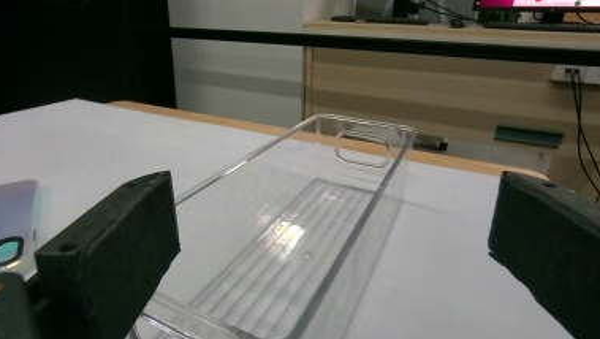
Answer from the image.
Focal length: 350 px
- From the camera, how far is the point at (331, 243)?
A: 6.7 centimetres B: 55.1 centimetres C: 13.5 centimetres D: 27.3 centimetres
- D
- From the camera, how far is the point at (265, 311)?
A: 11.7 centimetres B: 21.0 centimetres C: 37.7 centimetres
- B
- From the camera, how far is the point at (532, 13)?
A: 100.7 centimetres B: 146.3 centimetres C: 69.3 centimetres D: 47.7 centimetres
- B
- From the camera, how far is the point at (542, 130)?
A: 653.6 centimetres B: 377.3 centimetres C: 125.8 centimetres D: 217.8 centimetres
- C
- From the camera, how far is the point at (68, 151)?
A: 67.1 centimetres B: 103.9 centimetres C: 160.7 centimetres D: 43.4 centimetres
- D
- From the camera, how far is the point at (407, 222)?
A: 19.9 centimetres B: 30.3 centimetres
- B
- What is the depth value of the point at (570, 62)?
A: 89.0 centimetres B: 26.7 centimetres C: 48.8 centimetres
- A
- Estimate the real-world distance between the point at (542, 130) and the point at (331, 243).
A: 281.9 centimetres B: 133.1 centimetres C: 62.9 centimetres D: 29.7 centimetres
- B
